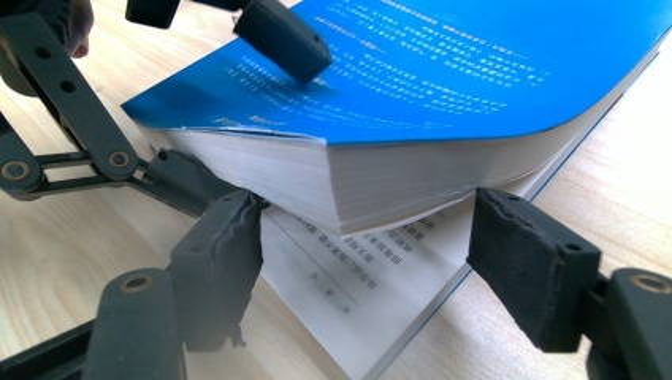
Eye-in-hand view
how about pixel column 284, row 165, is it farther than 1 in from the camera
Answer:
yes
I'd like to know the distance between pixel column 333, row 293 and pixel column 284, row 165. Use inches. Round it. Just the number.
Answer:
3
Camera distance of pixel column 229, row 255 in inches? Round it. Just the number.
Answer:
3
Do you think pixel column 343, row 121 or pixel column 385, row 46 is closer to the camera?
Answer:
pixel column 343, row 121
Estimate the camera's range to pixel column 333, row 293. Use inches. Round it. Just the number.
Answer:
5
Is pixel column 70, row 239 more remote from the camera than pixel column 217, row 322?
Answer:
yes
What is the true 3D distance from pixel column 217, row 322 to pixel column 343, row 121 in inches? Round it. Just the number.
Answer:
4
